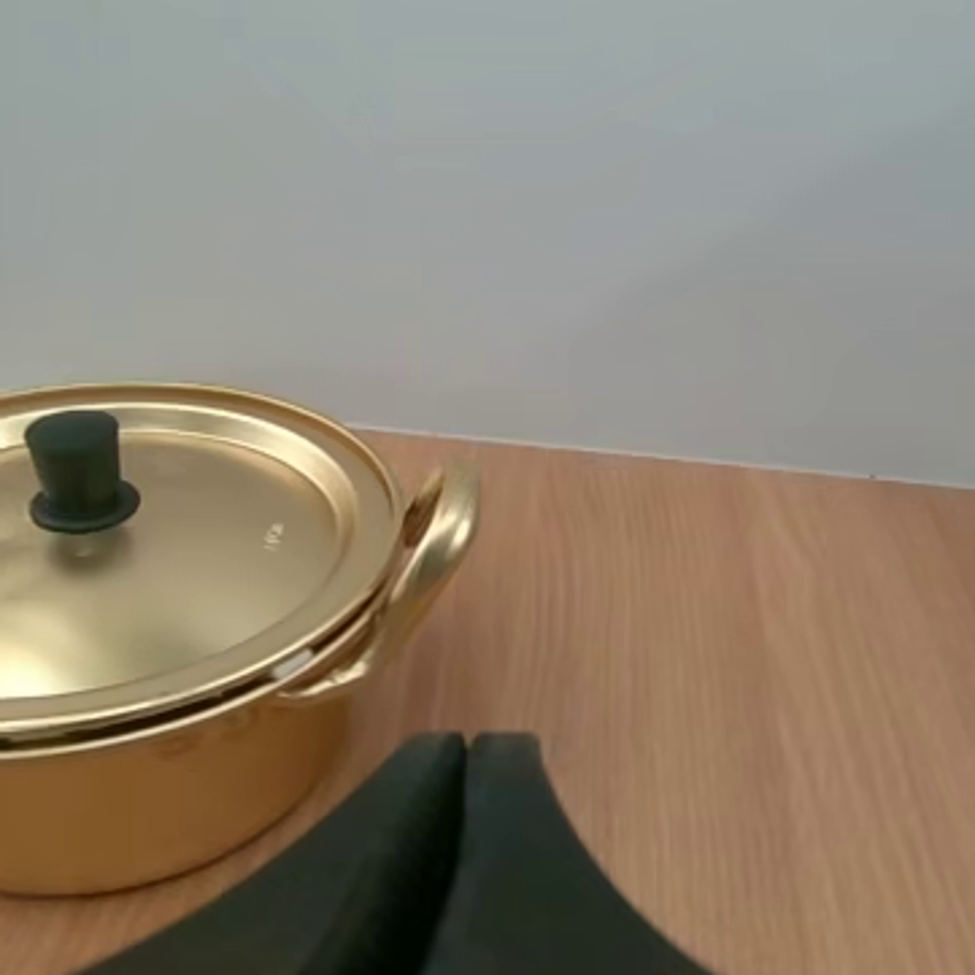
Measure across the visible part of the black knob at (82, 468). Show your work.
True size ~ 2.9 cm
Endpoints: (78, 413), (87, 534)
Apparent size = sqrt((87 - 78)**2 + (534 - 413)**2) = 121 px
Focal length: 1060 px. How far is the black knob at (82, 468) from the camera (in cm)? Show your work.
Distance = focal length * true size / apparent size = 1060 * 2.9 / 121 = 25.4 cm
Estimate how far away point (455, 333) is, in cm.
47.6
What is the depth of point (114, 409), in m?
0.300
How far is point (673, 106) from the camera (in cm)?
41.9
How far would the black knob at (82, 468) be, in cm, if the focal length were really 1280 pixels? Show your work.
Distance = focal length * true size / apparent size = 1280 * 2.9 / 121 = 30.7 cm
